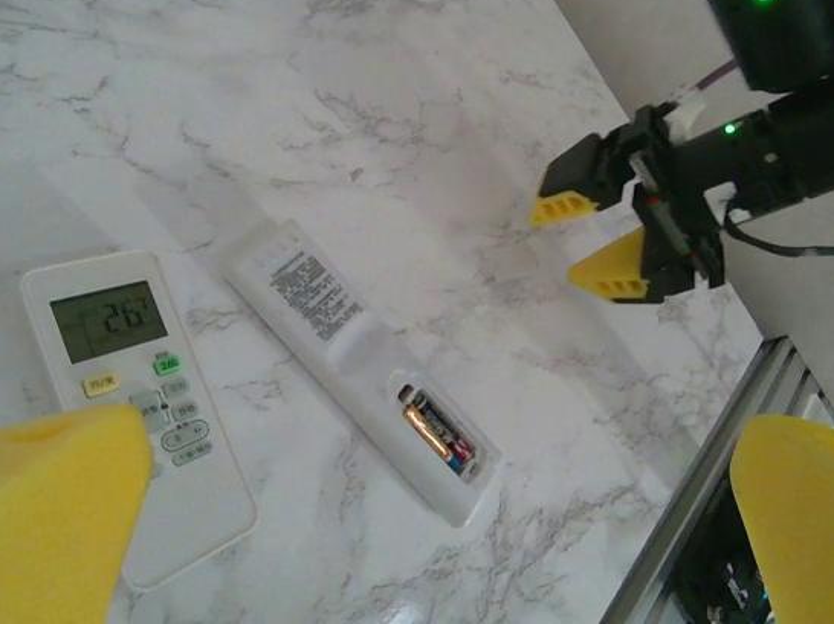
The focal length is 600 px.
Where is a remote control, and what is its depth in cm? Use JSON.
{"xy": [349, 350], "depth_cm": 30.5}
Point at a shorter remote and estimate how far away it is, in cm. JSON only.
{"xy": [179, 479], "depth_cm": 23.4}
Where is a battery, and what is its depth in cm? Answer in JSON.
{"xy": [437, 424], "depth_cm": 31.6}
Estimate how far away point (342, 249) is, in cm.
35.3
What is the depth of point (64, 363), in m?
0.227
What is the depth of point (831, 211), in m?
0.636
